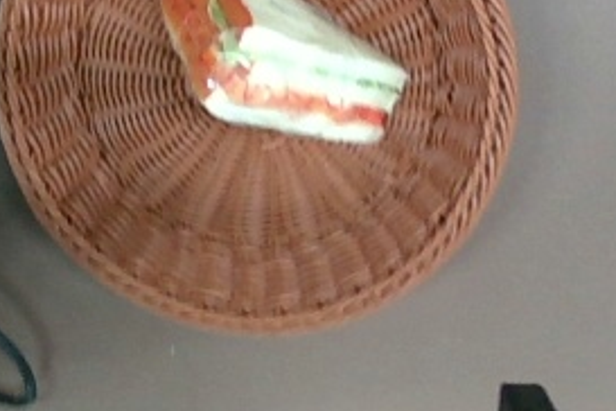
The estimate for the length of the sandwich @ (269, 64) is 14.6 centimetres.
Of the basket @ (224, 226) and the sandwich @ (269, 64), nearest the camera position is the sandwich.
